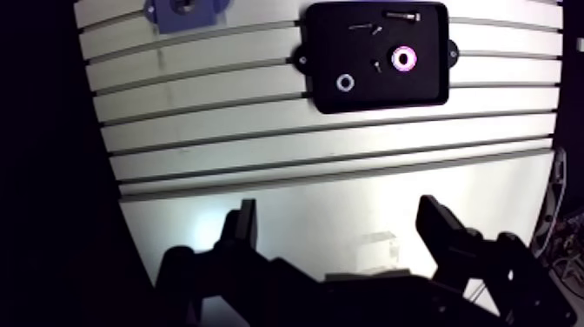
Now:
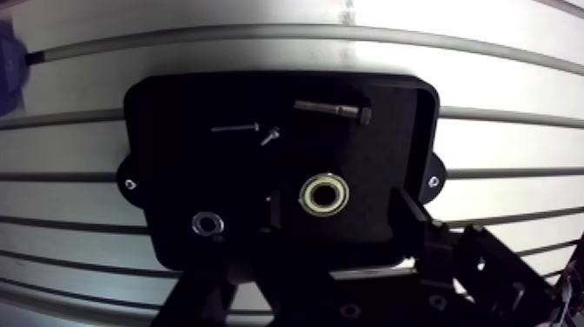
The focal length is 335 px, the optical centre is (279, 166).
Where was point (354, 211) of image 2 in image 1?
[417, 72]
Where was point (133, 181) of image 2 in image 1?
[305, 57]
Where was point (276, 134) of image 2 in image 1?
[380, 28]
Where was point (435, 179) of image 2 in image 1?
[454, 52]
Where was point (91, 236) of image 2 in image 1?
[262, 107]
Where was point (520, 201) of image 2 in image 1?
[505, 72]
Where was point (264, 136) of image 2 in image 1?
[374, 29]
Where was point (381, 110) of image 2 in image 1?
[423, 17]
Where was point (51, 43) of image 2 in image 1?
out of view
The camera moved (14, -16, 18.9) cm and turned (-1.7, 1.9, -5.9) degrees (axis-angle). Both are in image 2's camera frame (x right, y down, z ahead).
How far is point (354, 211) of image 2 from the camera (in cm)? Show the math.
Same point in image 1: (417, 72)
Lens distortion: too large to triangulate
Depth: about 24.6 cm
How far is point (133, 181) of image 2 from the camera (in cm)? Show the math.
Same point in image 1: (305, 57)
Lens distortion: too large to triangulate
Depth: about 22.4 cm
